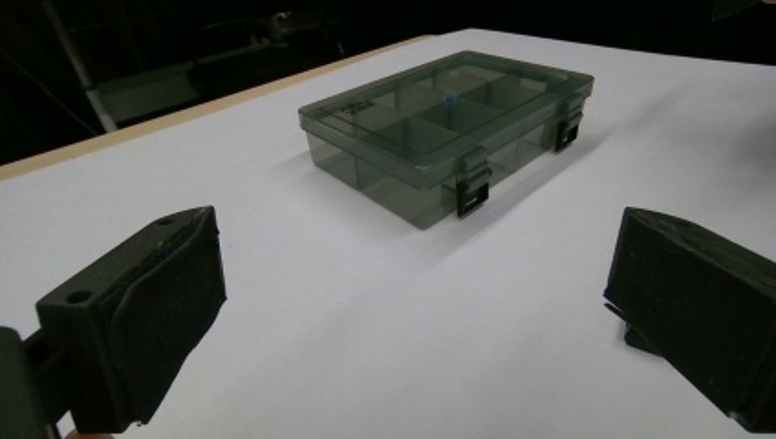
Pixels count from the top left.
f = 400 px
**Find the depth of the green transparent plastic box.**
roughly 25.8 centimetres

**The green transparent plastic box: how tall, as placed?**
roughly 4.6 centimetres

